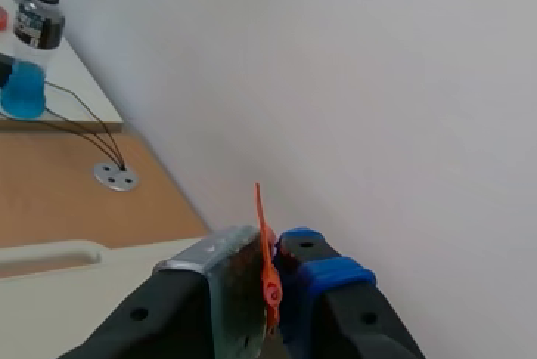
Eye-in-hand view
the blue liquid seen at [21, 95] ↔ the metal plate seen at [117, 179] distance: 21 cm.
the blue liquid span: 9 cm.
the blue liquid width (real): 6 cm.
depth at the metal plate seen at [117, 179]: 99 cm.
